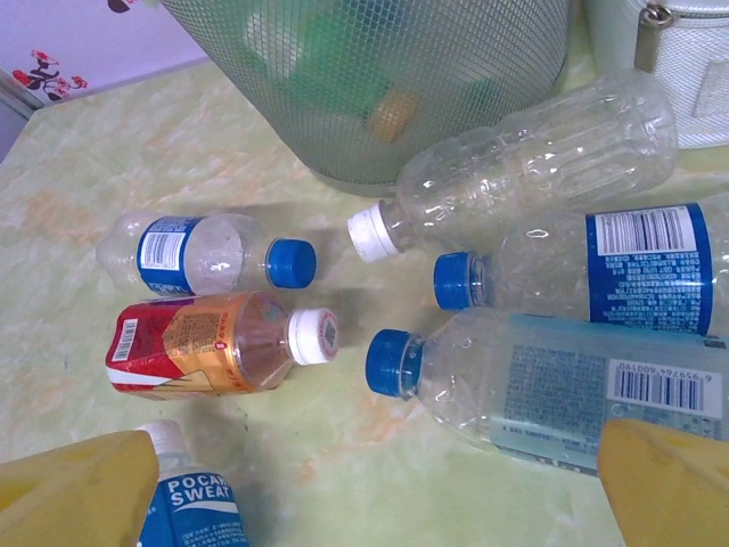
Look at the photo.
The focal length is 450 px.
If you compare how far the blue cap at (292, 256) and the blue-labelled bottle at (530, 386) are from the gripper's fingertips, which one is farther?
the blue cap
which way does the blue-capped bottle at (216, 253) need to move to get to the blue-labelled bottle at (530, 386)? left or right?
right
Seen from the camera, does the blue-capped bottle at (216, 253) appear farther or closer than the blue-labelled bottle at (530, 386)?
farther
